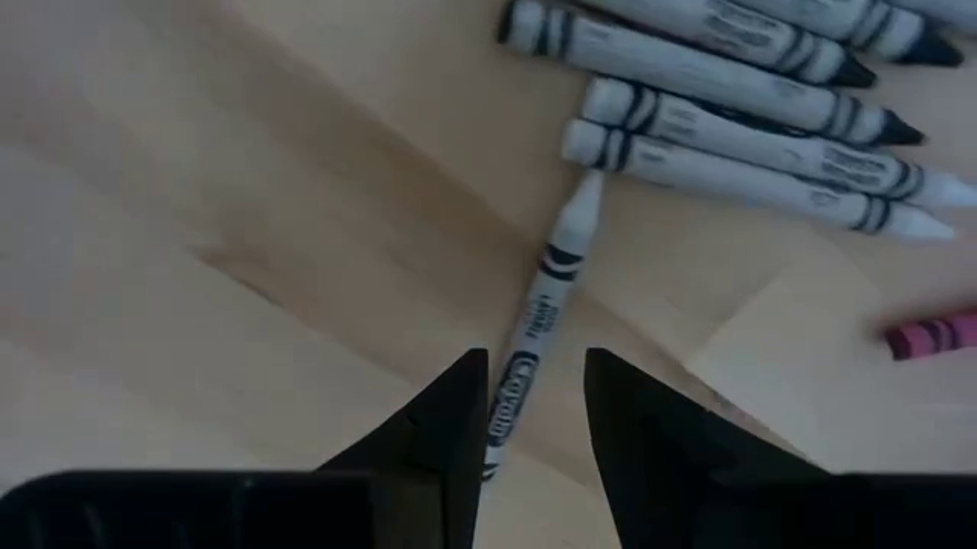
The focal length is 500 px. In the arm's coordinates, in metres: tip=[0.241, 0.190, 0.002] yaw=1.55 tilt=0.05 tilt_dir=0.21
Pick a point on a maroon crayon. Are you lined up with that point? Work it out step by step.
Maroon crayon: at (927, 337)
Spot straight below the gripper: (537, 335)
Error right in the picture ~ 0.097 m
Error up in the picture ~ -0.002 m
Picture right, in the arm's axes = (cos(yaw), sin(yaw)) = (cos(1.55), sin(1.55)) = (0.021, 1.000)
Picture up, in the arm's axes = (-sin(yaw), cos(yaw)) = (-1.000, 0.021)
Move = error right * picture right + error up * picture up = 0.097 * (0.021, 1.000) + (-0.002) * (-1.000, 0.021) = (0.004, 0.097) m
Target = tip + move = (0.241, 0.190) + (0.004, 0.097) = (0.245, 0.287) m
Length of the move = sqrt(0.004**2 + 0.097**2) = 0.097 m
Lined up (within 0.02 m)? 0.097 >= 0.02, so no
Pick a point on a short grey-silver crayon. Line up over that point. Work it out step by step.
Short grey-silver crayon: at (544, 31)
Spot straight below the gripper: (537, 335)
Error right in the picture ~ -0.001 m
Error up in the picture ~ 0.066 m
Picture right, in the arm's axes = (cos(yaw), sin(yaw)) = (cos(1.55), sin(1.55)) = (0.021, 1.000)
Picture up, in the arm's axes = (-sin(yaw), cos(yaw)) = (-1.000, 0.021)
Move = error right * picture right + error up * picture up = -0.001 * (0.021, 1.000) + 0.066 * (-1.000, 0.021) = (-0.066, 0.000) m
Target = tip + move = (0.241, 0.190) + (-0.066, 0.000) = (0.175, 0.190) m
Length of the move = sqrt((-0.066)**2 + 0.000**2) = 0.066 m
Lined up before the move (within 0.02 m)? 0.066 >= 0.02, so no
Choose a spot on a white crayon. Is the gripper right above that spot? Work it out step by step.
White crayon: at (680, 168)
Spot straight below the gripper: (537, 335)
Error right in the picture ~ 0.027 m
Error up in the picture ~ 0.042 m
Picture right, in the arm's axes = (cos(yaw), sin(yaw)) = (cos(1.55), sin(1.55)) = (0.021, 1.000)
Picture up, in the arm's axes = (-sin(yaw), cos(yaw)) = (-1.000, 0.021)
Move = error right * picture right + error up * picture up = 0.027 * (0.021, 1.000) + 0.042 * (-1.000, 0.021) = (-0.041, 0.028) m
Target = tip + move = (0.241, 0.190) + (-0.041, 0.028) = (0.200, 0.218) m
Length of the move = sqrt((-0.041)**2 + 0.028**2) = 0.050 m
Lined up (within 0.02 m)? 0.050 >= 0.02, so no
